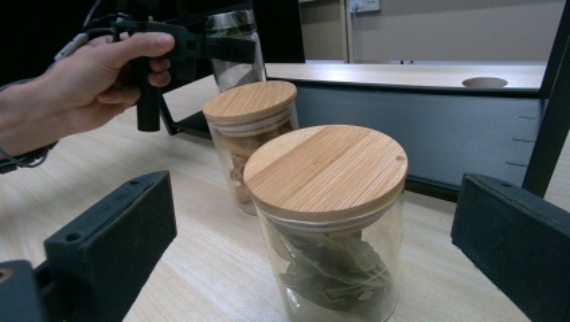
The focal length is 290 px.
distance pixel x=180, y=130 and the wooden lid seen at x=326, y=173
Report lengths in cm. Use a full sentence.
In the real scene, pixel x=180, y=130 and the wooden lid seen at x=326, y=173 are separated by 35.3 cm, point to point.

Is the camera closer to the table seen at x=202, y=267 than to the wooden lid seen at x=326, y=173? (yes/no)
No.

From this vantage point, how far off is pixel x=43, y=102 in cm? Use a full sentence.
The distance between the camera and pixel x=43, y=102 comes out to 27.9 cm.

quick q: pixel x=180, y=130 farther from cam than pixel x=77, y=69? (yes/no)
Yes.

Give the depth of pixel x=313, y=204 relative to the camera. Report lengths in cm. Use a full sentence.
Seen from the camera, pixel x=313, y=204 lies at a depth of 11.1 cm.

